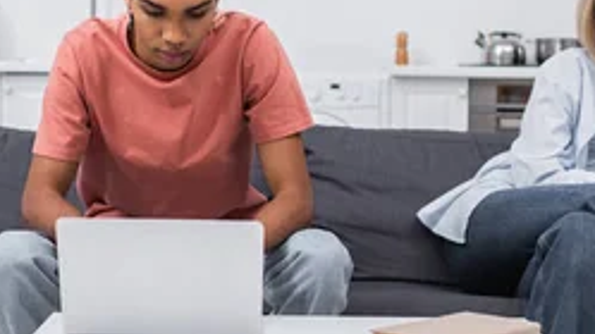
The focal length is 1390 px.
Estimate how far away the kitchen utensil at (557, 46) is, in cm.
493.8
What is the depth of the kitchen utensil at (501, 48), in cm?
483.2
